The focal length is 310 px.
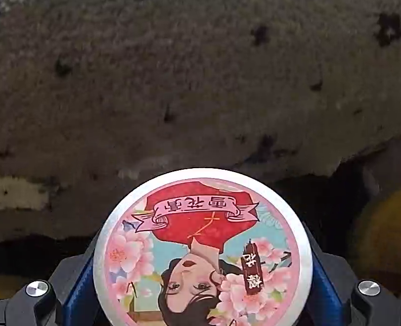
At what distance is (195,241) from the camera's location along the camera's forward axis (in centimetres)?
9.0

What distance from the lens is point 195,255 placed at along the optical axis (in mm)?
87

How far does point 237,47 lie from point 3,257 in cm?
47.6

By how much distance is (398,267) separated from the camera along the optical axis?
0.36 m

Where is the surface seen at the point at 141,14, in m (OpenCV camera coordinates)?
(-0.028, -0.069, 0.128)

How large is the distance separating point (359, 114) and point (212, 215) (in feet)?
0.63

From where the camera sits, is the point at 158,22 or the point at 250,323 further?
the point at 158,22

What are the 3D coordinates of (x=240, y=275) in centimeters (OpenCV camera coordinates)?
(1.1, 3.2, 8.3)

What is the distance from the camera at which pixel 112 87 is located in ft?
0.47

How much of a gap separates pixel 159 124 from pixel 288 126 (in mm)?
97

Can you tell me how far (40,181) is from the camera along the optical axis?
0.592 feet

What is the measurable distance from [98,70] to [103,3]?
0.03 meters

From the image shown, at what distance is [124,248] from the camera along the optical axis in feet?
0.29

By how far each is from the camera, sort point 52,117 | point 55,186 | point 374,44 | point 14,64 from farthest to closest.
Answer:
1. point 55,186
2. point 374,44
3. point 52,117
4. point 14,64

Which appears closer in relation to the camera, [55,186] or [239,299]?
[239,299]

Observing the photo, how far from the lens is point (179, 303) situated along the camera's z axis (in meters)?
0.08

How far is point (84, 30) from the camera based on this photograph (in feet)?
0.41
